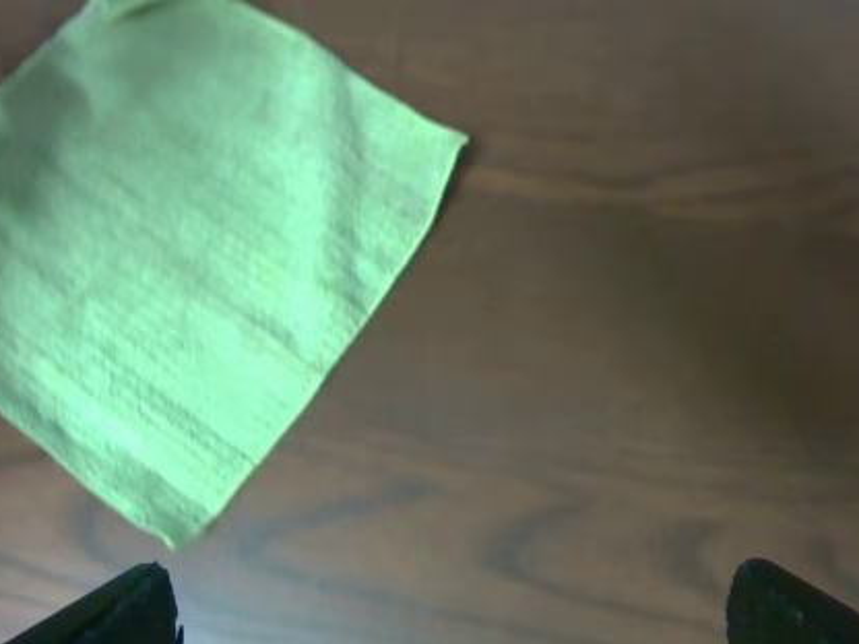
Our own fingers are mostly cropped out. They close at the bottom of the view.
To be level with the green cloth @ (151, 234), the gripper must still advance 0.338 meters.
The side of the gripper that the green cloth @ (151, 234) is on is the left.
